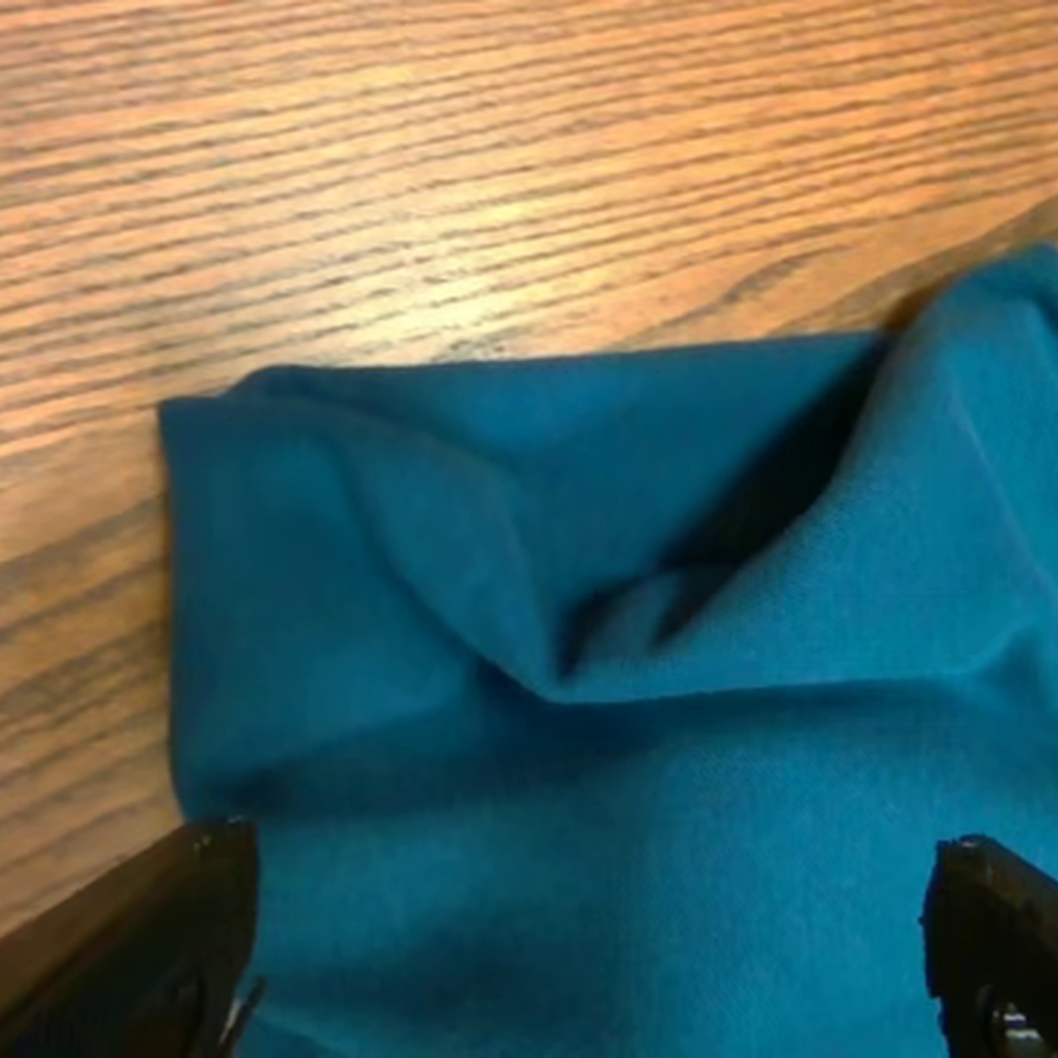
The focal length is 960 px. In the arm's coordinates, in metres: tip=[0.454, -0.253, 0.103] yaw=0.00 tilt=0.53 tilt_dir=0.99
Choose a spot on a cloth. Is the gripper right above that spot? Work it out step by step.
Cloth: at (665, 630)
Spot straight below the gripper: (456, 707)
Offset right in the picture ≈ 0.039 m
Offset up in the picture ≈ 0.014 m
Picture right, in the arm's axes = (cos(yaw), sin(yaw)) = (cos(0.00), sin(0.00)) = (1.000, 0.000)
Picture up, in the arm's axes = (-sin(yaw), cos(yaw)) = (0.000, 1.000)
Move = offset right · picture right + offset up · picture up = 0.039 · (1.000, 0.000) + 0.014 · (0.000, 1.000) = (0.039, 0.014) m
New position = tip + move = (0.454, -0.253) + (0.039, 0.014) = (0.493, -0.239) m
Length of the move = √(0.039² + 0.014²) = 0.041 m
Lined up (within 0.02 m)? 0.041 ≥ 0.02, so no
